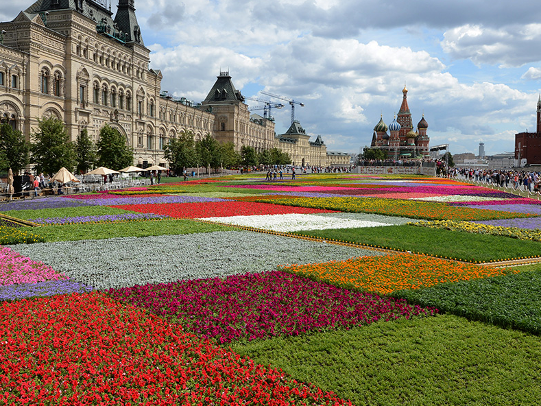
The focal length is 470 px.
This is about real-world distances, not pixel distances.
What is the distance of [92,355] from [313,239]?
38.9 ft

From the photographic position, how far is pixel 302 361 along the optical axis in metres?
7.67

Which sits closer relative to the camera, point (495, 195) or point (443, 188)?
point (495, 195)

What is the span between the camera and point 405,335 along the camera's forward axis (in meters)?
8.68

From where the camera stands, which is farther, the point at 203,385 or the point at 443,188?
the point at 443,188

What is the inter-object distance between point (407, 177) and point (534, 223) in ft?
186

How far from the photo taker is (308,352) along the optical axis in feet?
26.3

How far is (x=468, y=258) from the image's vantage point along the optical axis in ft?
49.0

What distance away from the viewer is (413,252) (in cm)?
1593

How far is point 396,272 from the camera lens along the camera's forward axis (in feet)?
42.8

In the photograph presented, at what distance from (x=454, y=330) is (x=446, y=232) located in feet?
39.4

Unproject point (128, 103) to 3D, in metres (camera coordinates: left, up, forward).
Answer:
(21.64, 15.18, 72.72)

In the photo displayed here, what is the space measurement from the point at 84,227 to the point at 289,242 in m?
9.41

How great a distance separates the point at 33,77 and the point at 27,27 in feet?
16.8

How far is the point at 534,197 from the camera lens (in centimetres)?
3962

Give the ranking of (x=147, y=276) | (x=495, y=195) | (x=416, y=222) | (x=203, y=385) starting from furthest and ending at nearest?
1. (x=495, y=195)
2. (x=416, y=222)
3. (x=147, y=276)
4. (x=203, y=385)

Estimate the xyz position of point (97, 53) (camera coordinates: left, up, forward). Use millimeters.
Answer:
(22955, 19787, 63479)

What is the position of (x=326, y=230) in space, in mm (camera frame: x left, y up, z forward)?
(-2405, -1196, 20262)

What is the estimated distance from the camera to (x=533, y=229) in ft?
68.4

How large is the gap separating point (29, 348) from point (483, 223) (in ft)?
67.1

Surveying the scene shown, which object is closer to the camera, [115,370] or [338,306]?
[115,370]

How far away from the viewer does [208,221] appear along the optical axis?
23.1 metres

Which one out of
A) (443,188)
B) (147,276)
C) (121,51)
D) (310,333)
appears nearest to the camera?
(310,333)
